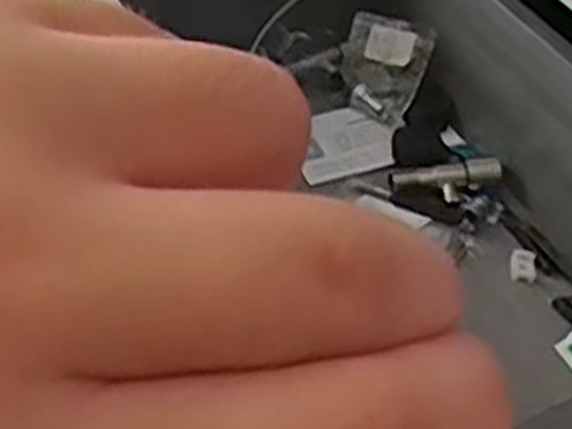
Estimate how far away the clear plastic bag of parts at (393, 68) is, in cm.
78.2
